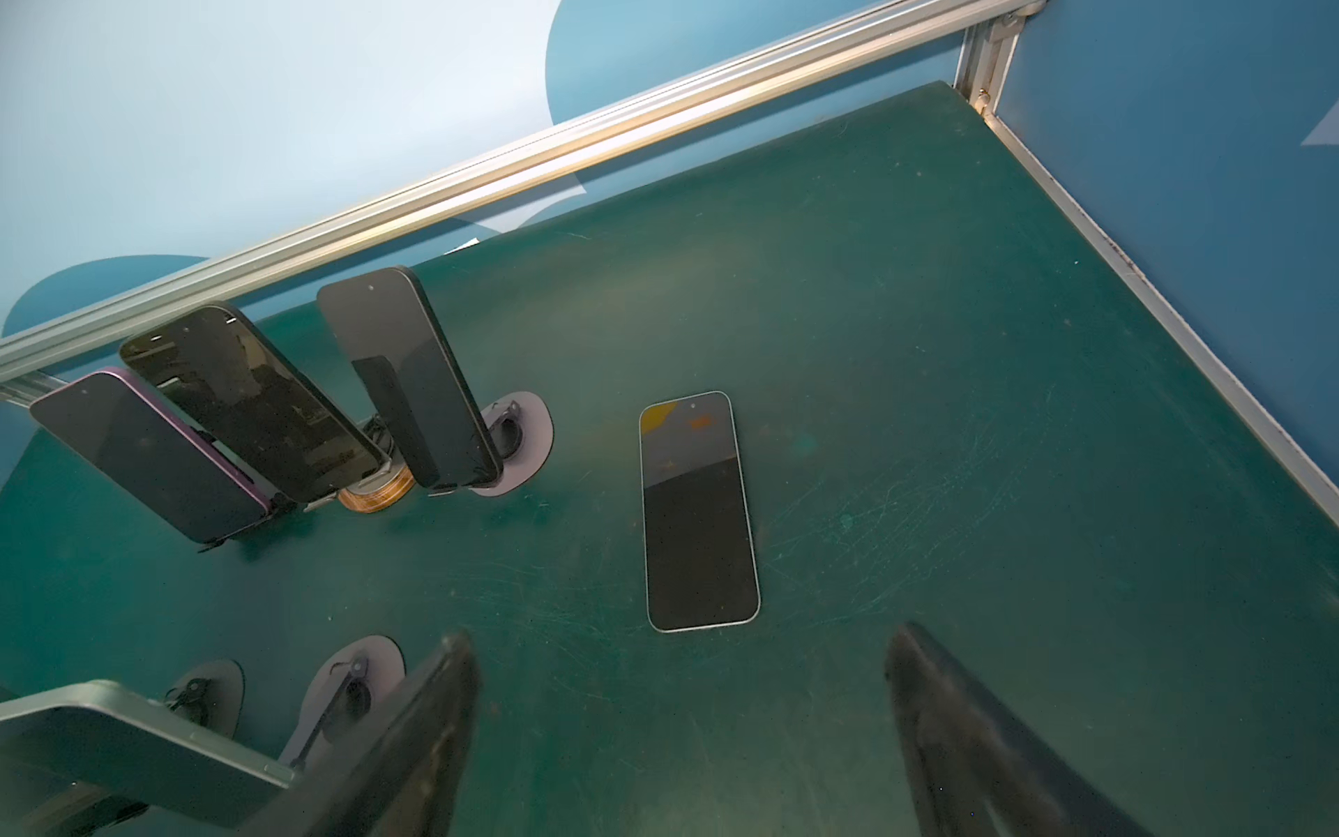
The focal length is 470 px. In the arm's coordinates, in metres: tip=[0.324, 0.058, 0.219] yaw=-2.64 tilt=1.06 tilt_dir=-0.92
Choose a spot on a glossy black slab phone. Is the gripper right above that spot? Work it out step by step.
Glossy black slab phone: at (206, 356)
Spot straight below the gripper: (766, 685)
Offset right in the picture ≈ -0.322 m
Offset up in the picture ≈ 0.170 m
Picture right, in the arm's axes = (cos(yaw), sin(yaw)) = (cos(-2.64), sin(-2.64)) = (-0.877, -0.481)
Picture up, in the arm's axes = (-sin(yaw), cos(yaw)) = (0.481, -0.877)
Move = offset right × picture right + offset up × picture up = -0.322 × (-0.877, -0.481) + 0.170 × (0.481, -0.877) = (0.364, 0.006) m
New position = tip + move = (0.324, 0.058) + (0.364, 0.006) = (0.688, 0.064) m
Length of the move = √(0.364² + 0.006²) = 0.364 m
Lined up (within 0.02 m)? 0.364 ≥ 0.02, so no
